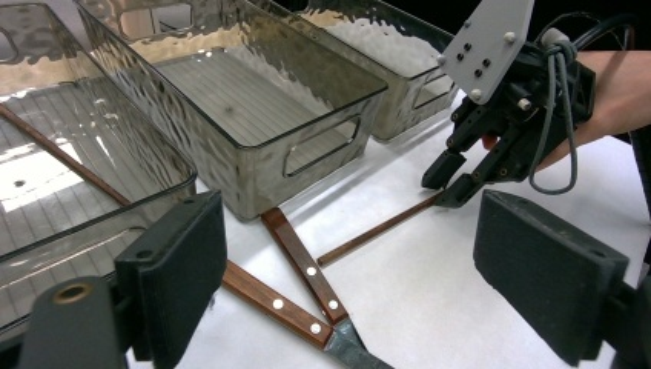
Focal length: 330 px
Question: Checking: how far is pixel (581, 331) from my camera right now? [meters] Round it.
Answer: 0.07 m.

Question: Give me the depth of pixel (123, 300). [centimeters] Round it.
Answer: 6 cm.

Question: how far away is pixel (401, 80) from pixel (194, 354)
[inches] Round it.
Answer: 10 in.

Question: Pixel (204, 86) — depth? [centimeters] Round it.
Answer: 37 cm.

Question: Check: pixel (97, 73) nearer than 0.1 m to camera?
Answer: No.

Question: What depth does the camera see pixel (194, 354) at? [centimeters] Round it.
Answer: 19 cm.

